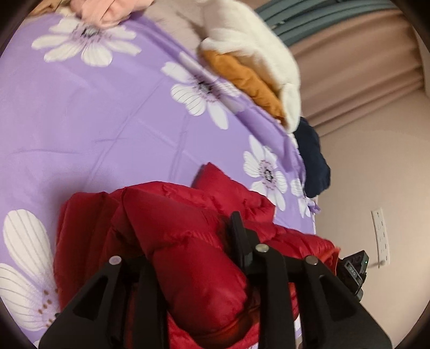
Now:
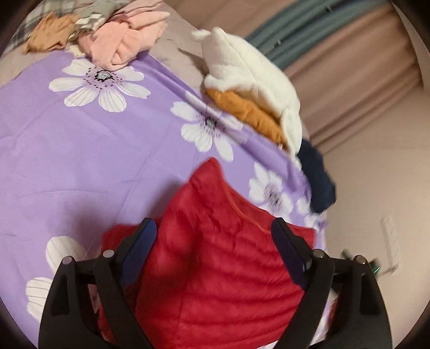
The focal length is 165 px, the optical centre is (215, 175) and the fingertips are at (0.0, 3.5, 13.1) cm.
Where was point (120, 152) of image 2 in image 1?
[97, 106]
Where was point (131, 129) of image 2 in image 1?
[113, 83]
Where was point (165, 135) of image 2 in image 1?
[152, 92]
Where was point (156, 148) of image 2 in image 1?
[140, 104]
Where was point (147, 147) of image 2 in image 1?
[131, 103]
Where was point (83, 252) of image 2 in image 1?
[42, 229]
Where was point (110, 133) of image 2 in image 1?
[89, 87]
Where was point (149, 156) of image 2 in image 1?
[131, 113]
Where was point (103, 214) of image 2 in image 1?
[69, 179]
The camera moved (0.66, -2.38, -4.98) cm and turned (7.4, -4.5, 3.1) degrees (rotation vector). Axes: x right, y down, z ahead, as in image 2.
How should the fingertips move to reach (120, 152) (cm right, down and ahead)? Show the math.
In image 1: (97, 106)
Lens distortion: too large to triangulate
Depth by eye ≈ 24.6 cm
Right of the camera ≈ -16.2 cm
Down from the camera ≈ -4.0 cm
Offset = (right, down, depth) - fingertips = (-16.2, -4.0, 24.6) - (0.0, 3.5, 13.1) = (-16.2, -7.5, 11.5) cm
Would the fingertips close on that exact spot? no
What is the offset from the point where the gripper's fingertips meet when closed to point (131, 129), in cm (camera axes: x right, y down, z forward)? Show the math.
In image 1: (113, 83)
Lens distortion: too large to triangulate
Depth by eye ≈ 28.0 cm
Right of the camera ≈ -16.2 cm
Down from the camera ≈ -8.9 cm
Offset = (right, down, depth) - fingertips = (-16.2, -8.9, 28.0) - (0.0, 3.5, 13.1) = (-16.2, -12.4, 14.9) cm
Would the fingertips close on that exact spot? no
